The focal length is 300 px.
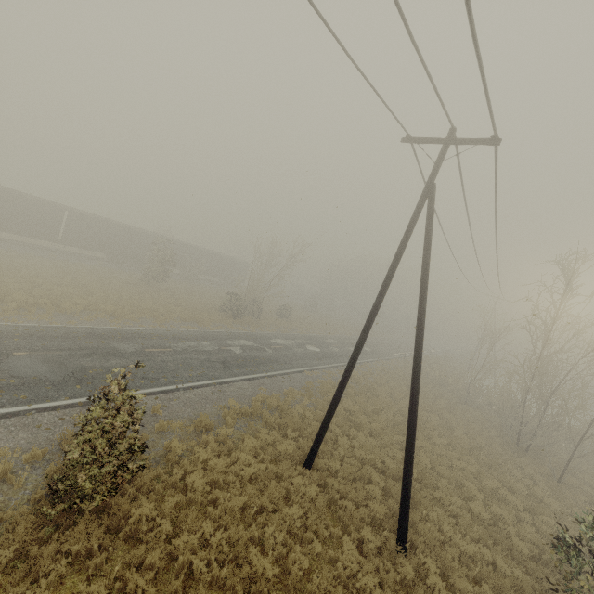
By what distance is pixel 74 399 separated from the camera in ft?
33.1

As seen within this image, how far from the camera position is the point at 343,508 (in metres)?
9.26

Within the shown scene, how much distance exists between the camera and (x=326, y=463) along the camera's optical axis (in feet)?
37.7

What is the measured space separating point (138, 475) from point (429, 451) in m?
13.4

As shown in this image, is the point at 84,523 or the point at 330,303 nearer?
the point at 84,523

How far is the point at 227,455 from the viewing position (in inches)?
407

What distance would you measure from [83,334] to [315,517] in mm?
13827

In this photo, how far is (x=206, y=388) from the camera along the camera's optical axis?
14102 millimetres

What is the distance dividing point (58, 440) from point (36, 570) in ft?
11.0

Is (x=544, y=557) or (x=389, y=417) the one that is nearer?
(x=544, y=557)

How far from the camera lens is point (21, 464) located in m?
7.36

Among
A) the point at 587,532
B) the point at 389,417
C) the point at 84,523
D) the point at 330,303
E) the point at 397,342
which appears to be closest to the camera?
the point at 84,523

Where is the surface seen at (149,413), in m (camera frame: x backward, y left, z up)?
(-10.95, 5.43, -4.30)

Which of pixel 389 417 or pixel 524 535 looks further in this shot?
pixel 389 417

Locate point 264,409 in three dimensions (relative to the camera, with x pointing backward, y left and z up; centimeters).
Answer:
(-1358, 146, -516)

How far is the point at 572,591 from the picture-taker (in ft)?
24.0

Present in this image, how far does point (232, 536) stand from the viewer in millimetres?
7281

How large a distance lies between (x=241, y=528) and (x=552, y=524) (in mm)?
12976

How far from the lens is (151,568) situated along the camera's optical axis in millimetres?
6117

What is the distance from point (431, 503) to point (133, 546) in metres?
9.69

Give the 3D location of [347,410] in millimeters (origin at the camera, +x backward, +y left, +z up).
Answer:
(-17125, -2917, -6556)

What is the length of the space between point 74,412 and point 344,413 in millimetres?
11944

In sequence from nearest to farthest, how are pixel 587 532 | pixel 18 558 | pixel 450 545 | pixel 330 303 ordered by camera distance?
pixel 18 558
pixel 587 532
pixel 450 545
pixel 330 303
